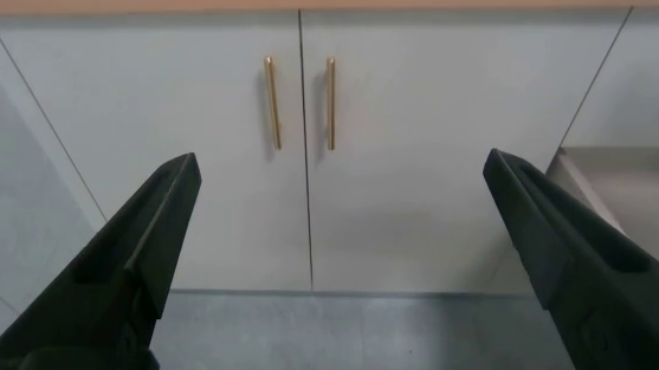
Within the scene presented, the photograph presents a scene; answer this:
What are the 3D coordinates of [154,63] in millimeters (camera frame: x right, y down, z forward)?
(-232, -161, 492)

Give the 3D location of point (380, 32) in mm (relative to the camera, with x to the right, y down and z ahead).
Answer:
(62, -189, 472)

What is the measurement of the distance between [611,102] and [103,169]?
787 millimetres

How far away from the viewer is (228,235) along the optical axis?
743 millimetres

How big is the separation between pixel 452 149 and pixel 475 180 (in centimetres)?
8.5

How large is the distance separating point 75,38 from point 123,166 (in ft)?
0.710

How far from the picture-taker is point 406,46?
0.486 m

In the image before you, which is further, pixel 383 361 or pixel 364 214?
pixel 383 361

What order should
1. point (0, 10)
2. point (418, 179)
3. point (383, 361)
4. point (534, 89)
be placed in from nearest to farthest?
point (0, 10) → point (534, 89) → point (418, 179) → point (383, 361)

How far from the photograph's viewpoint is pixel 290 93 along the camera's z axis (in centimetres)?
53.1

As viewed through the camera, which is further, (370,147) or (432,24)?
(370,147)

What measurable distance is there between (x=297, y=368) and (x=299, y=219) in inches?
15.20

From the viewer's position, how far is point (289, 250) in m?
0.781

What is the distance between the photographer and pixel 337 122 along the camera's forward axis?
1.860 ft

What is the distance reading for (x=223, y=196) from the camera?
2.199ft

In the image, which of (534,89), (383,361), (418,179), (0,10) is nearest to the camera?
(0,10)

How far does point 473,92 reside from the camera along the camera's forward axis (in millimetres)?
537

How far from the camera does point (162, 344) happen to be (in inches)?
34.98

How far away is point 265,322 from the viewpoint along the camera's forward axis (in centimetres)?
93.9

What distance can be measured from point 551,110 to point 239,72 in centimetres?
44.9

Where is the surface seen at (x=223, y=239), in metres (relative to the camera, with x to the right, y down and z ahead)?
(-0.212, 0.108, 0.751)

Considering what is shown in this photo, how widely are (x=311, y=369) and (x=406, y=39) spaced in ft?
2.390
